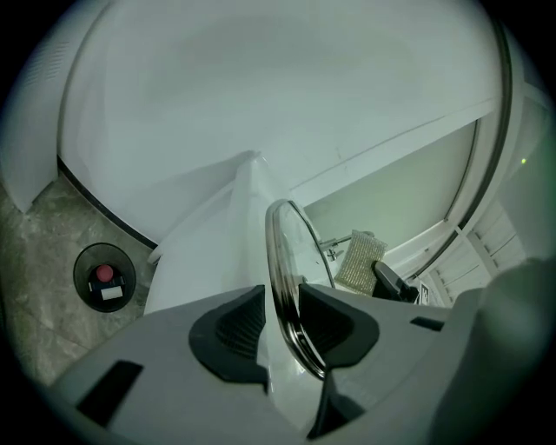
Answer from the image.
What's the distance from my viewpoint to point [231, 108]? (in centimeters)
Roughly 24.0 centimeters
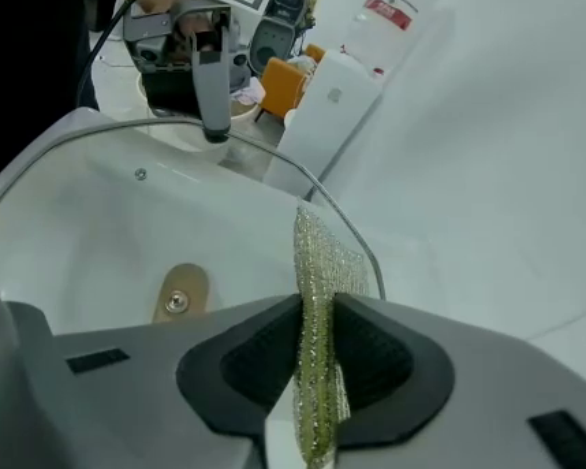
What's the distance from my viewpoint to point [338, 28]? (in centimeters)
Roughly 171.8 centimeters
